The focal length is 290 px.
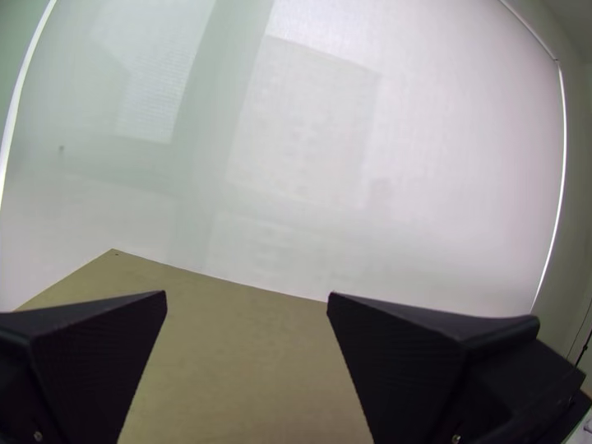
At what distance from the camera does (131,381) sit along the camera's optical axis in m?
0.07

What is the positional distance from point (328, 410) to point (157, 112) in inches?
22.43

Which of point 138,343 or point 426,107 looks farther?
point 426,107

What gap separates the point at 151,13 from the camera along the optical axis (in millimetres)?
432

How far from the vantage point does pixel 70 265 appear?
484 mm

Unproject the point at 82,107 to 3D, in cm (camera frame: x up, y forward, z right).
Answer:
(25.0, 43.6, -43.6)

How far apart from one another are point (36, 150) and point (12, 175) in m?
0.10

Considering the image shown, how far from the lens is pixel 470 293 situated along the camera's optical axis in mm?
732

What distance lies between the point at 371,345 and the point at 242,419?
0.700 ft

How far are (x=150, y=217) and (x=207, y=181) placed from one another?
138 millimetres

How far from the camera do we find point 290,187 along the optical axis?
56.7cm

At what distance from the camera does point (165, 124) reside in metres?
0.49

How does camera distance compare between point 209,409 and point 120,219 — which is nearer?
point 209,409

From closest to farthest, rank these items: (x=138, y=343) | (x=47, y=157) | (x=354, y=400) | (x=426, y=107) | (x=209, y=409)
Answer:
1. (x=138, y=343)
2. (x=209, y=409)
3. (x=354, y=400)
4. (x=47, y=157)
5. (x=426, y=107)

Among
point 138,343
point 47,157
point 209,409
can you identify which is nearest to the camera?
point 138,343

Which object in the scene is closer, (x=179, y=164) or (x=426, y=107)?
(x=179, y=164)

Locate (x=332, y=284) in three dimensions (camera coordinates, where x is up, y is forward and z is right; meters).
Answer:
(-0.139, 0.621, 0.084)

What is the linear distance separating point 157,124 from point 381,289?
612 millimetres

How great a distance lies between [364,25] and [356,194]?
411 mm

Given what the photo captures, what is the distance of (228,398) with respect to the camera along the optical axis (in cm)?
24.1

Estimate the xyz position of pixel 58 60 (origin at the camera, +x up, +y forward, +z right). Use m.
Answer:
(0.383, 0.395, -0.517)

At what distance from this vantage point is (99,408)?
48mm

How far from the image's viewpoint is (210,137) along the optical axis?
1.688 feet
